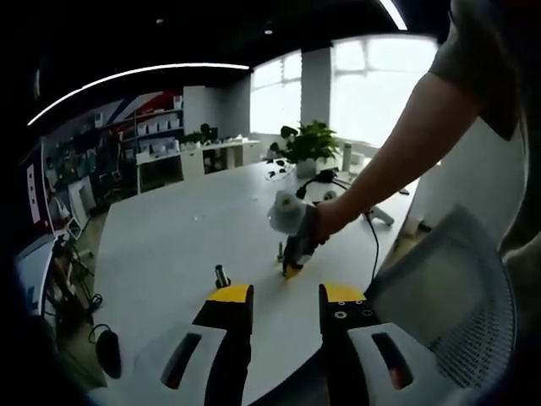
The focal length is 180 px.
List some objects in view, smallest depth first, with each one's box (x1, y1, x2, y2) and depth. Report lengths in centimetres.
- silver metal cylinder: [215, 265, 229, 288], 32.3 cm
- green potted plant: [279, 120, 338, 178], 98.2 cm
- white cabinet: [181, 149, 205, 180], 273.3 cm
- green potted plant: [182, 131, 205, 149], 300.2 cm
- white cabinet: [243, 142, 260, 165], 334.9 cm

